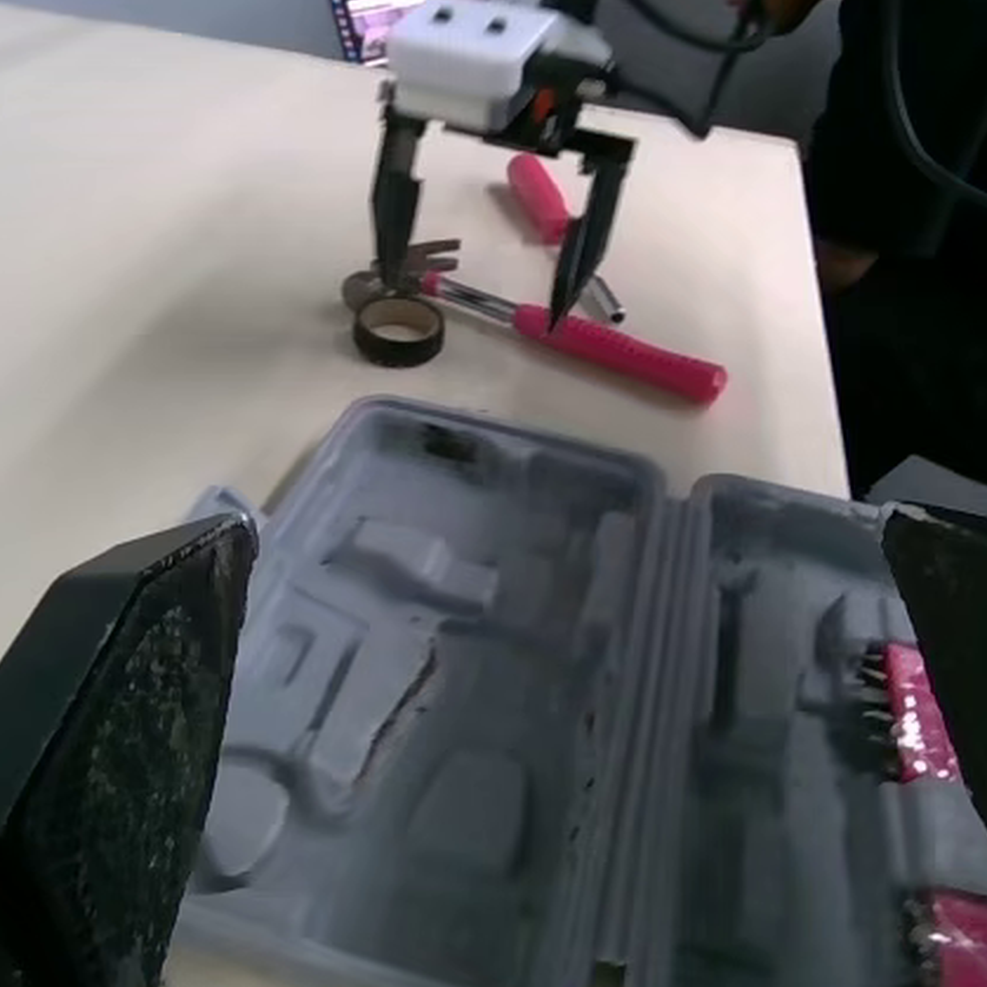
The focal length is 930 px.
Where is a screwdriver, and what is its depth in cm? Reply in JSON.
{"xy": [696, 378], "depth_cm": 39.2}
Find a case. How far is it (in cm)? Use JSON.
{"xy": [564, 717], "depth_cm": 25.5}
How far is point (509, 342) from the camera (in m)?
0.42
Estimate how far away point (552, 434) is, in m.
0.33
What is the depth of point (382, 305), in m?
0.41
